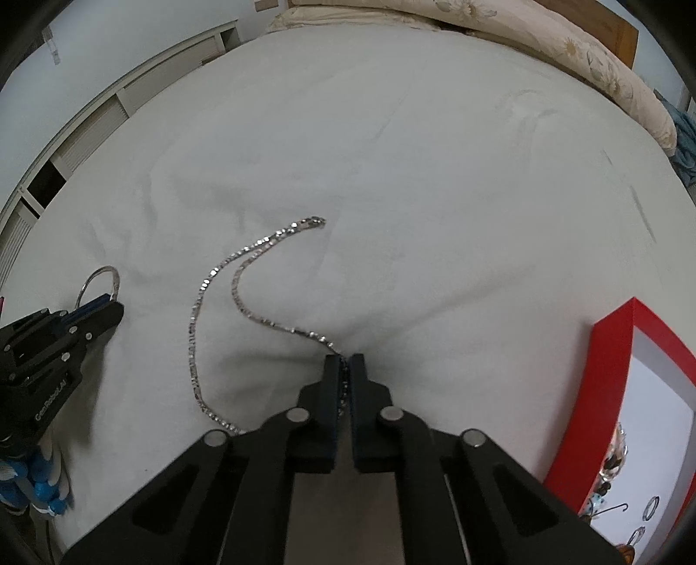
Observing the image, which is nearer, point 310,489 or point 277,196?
point 310,489

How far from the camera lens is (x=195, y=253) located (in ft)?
0.498

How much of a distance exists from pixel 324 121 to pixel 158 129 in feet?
1.011

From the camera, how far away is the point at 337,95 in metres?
0.237

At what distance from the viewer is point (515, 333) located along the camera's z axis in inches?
4.39

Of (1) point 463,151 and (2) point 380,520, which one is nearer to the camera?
(2) point 380,520

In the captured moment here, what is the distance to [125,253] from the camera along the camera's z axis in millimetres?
164

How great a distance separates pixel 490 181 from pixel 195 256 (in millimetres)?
206

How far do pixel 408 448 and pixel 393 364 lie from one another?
0.051 metres

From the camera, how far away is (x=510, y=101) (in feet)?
0.755

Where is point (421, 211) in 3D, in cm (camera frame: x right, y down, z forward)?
(4.5, -4.8, 14.9)

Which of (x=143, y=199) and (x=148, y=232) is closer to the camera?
(x=148, y=232)

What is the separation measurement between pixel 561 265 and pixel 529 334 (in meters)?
0.058

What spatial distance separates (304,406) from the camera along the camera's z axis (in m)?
0.086

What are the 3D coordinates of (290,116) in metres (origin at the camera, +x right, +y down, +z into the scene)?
(-0.055, -0.175, 0.221)

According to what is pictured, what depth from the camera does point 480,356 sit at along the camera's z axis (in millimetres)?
109

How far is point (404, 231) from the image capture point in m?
0.143

